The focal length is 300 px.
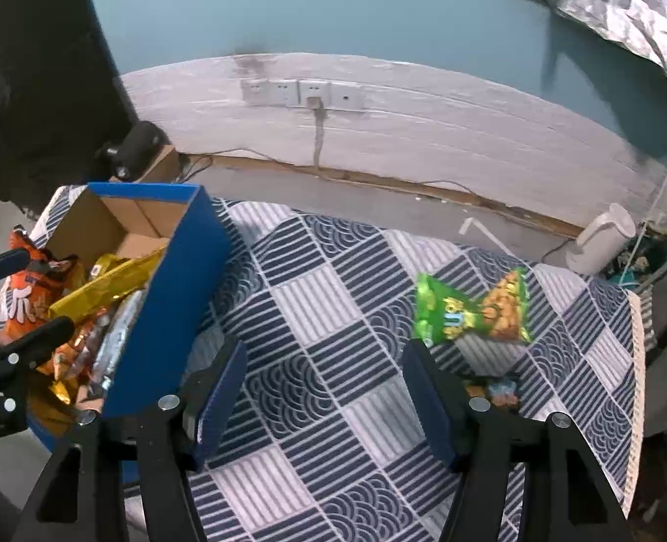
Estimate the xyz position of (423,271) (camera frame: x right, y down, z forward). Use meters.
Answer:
(0.104, 0.000, 0.340)

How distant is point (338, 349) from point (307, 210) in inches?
25.17

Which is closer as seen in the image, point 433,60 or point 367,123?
point 433,60

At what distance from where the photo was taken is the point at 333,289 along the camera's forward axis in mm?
334

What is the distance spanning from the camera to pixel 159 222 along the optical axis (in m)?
0.353

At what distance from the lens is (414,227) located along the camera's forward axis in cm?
84.1

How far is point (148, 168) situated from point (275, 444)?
991mm

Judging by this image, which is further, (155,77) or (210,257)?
(155,77)

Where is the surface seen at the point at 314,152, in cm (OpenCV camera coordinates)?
(-5.8, -36.4, 87.8)

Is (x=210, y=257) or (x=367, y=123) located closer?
(x=210, y=257)

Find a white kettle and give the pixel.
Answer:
(600,241)

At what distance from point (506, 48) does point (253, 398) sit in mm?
782

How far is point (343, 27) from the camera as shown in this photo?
516 mm

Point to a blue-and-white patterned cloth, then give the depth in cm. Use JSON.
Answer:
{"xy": [336, 343], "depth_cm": 30.9}

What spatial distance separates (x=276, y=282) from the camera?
1.080 ft

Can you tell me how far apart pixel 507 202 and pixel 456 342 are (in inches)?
28.17

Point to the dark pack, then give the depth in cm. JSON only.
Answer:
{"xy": [503, 389], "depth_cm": 26.3}

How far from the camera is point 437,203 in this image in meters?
0.877

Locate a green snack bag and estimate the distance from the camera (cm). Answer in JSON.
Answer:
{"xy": [473, 308], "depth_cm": 27.5}

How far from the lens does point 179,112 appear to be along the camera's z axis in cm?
82.1

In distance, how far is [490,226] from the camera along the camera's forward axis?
0.833m
